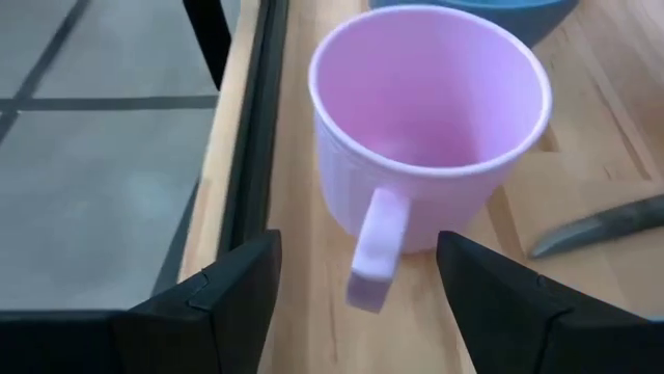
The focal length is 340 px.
For the next grasp on the blue round bowl at column 529, row 17, shift left or shift right? -> right
Measured only along the gripper's pointing direction, how far away from the fingertips is the blue round bowl at column 529, row 17? In centimeters, please. -> 10.5 centimetres
Looking at the wrist feed, should the fingers be moved up or down to point at the blue round bowl at column 529, row 17? -> up
